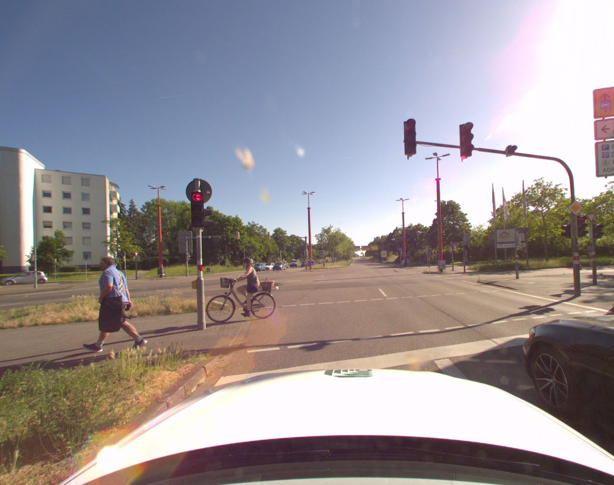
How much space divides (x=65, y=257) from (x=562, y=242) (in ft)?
299

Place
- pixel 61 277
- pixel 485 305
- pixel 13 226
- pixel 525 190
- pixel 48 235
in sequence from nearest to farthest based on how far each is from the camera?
pixel 485 305 < pixel 525 190 < pixel 61 277 < pixel 13 226 < pixel 48 235

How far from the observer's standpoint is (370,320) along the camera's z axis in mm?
7317

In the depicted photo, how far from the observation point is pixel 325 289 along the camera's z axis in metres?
15.1

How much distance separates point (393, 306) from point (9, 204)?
224 ft

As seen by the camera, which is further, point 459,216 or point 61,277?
point 459,216

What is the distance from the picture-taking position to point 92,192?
62.6 meters

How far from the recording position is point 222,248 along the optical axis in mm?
72909

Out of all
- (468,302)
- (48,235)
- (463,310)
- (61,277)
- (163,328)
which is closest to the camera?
(163,328)

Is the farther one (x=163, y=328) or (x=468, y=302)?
(x=468, y=302)

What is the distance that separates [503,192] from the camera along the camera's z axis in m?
34.1

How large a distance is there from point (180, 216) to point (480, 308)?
85.9m

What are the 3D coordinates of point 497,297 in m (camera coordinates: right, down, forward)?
(7.47, 2.11, 10.40)

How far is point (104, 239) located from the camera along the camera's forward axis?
6264 cm

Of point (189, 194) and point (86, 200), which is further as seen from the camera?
point (86, 200)

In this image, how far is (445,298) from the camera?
410 inches

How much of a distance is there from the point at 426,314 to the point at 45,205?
72478mm

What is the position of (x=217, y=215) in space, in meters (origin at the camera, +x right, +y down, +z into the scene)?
(-19.18, -5.62, 68.62)

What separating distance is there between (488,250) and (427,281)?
53752 mm

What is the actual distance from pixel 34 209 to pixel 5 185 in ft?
18.0

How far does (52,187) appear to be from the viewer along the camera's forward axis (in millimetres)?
60481

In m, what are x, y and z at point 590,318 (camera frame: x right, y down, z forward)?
(2.77, 0.73, 2.48)

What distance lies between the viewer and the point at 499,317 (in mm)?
6765
